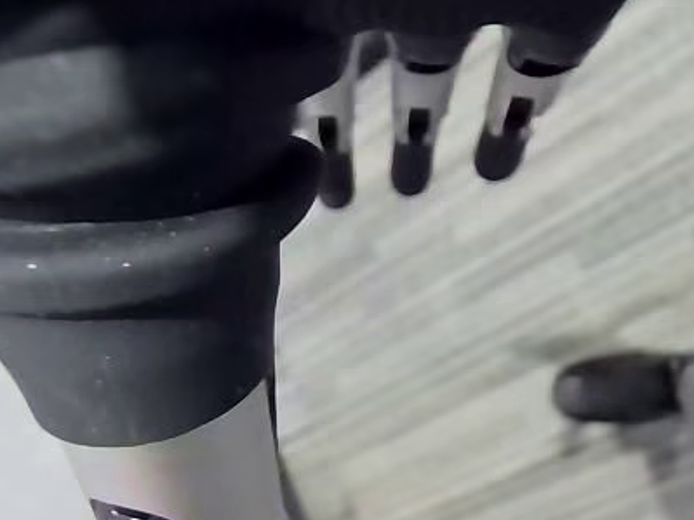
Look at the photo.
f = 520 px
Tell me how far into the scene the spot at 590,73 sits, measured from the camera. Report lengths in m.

Close to 0.561 m.

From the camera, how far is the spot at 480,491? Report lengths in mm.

577 mm, roughly.

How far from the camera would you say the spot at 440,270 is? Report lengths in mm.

Around 623 mm.

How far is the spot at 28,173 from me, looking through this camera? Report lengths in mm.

The spot at 28,173 sits about 51 mm away.

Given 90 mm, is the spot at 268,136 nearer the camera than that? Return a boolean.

True

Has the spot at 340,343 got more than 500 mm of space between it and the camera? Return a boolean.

True

